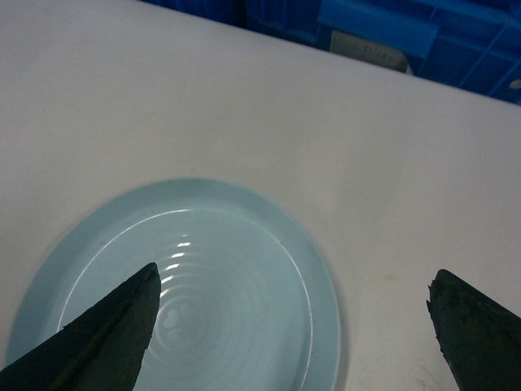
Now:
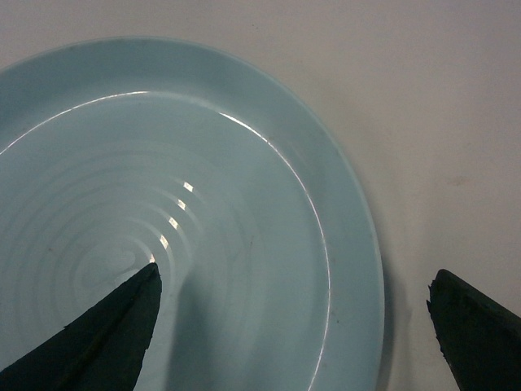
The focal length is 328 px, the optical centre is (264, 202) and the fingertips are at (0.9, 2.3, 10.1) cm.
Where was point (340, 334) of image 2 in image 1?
[316, 365]
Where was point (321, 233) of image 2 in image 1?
[308, 303]
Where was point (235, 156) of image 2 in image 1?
[259, 252]
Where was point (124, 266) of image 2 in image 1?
[190, 316]
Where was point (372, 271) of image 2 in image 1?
[335, 329]
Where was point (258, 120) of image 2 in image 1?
[275, 231]
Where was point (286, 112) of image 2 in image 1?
[292, 230]
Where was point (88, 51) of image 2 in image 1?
[178, 183]
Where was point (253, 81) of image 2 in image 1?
[274, 210]
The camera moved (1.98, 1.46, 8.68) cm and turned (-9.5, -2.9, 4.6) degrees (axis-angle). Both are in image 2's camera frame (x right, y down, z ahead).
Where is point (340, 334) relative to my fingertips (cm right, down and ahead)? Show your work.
Match in image 1: (316, 365)
Lens distortion: small
With the camera's turn undone = (316, 365) rotated by (9.5, 2.9, -4.6) degrees = (339, 298)
Shift in y = 298 − 334 = -36 px
Pixels from centre = 298 − 202 = 96 px
Depth = (focal length × move down − pixels from centre × move ahead) / shift = (328 × 1.46 − 96 × 8.68) / (-36) = (478.88 − 833.28) / (-36) = -354.4 / (-36) = 9.8 cm
Right of the camera = (x − centre x) × depth / focal length = (340 − 264) × 9.8 / 328 = 2.3 cm
Down from the camera = (y − centre y) × depth / focal length = (334 − 202) × 9.8 / 328 = 3.9 cm
Offset = (right, down, depth) − fingertips = (2.3, 3.9, 9.8) − (0.9, 2.3, 10.1) = (1.4, 1.6, -0.3) cm
Between the fingers? maybe
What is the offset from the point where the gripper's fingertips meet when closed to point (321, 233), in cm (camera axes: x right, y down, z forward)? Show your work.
Match in image 1: (308, 303)
Lens distortion: small
With the camera's turn undone = (308, 303) rotated by (9.5, 2.9, -4.6) degrees = (329, 242)
Shift in y = 242 − 233 = 9 px, too small to triangulate
Depth ≈ 11.5 cm
Right of the camera = (x − centre x) × depth / focal length = (321 − 264) × 11.5 / 328 = 2.0 cm
Down from the camera = (y − centre y) × depth / focal length = (233 − 202) × 11.5 / 328 = 1.1 cm
Offset = (right, down, depth) − fingertips = (2.0, 1.1, 11.5) − (0.9, 2.3, 10.1) = (1.1, -1.2, 1.4) cm
Between the fingers? no
